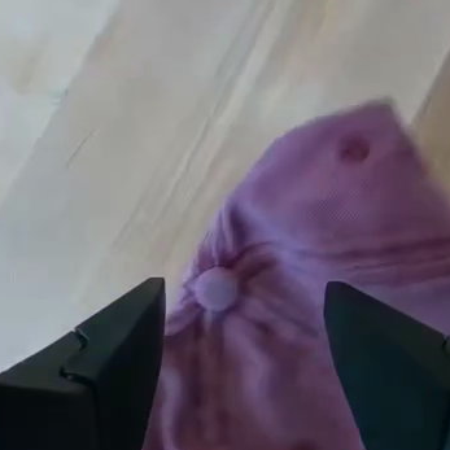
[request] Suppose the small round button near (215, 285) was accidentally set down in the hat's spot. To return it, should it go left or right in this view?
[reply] Left.
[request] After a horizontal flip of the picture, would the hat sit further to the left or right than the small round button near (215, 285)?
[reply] Left.
